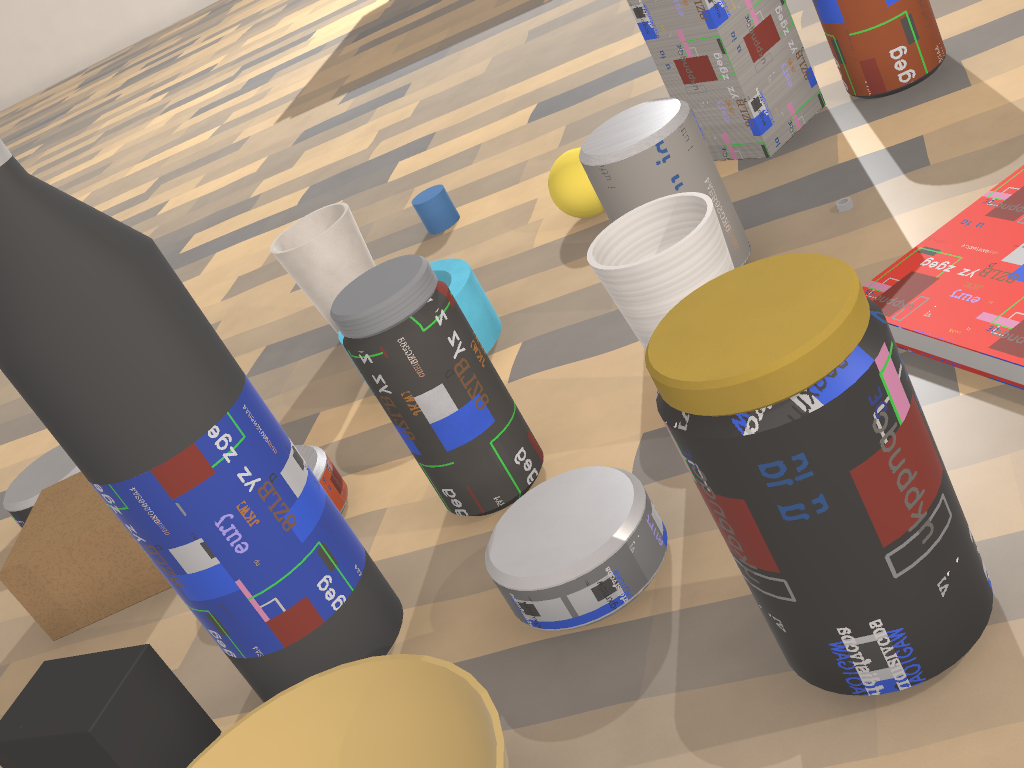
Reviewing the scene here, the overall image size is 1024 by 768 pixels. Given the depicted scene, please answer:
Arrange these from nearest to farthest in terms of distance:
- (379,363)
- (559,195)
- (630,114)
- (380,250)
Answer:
(379,363)
(630,114)
(559,195)
(380,250)

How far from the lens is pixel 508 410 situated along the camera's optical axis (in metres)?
0.704

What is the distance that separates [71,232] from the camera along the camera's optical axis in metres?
0.553

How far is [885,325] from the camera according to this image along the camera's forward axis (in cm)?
43.8

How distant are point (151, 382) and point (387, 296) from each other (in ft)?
0.453

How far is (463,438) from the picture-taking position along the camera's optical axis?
68.8 cm

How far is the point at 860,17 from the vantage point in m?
0.897

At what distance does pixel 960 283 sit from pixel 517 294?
36.8cm

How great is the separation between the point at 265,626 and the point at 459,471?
137 millimetres

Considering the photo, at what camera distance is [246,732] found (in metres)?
0.571

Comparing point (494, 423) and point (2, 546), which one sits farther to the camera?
point (2, 546)

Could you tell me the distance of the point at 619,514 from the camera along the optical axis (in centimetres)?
59.7

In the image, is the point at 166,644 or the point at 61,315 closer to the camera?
the point at 61,315

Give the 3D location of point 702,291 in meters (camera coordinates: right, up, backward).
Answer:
(0.070, 0.034, -0.476)

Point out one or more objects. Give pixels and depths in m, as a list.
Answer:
- can (576, 548): 0.591 m

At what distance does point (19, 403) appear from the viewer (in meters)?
1.311

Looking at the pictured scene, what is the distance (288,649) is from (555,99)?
806mm

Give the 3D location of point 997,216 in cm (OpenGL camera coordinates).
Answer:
(26.1, 9.0, -69.3)
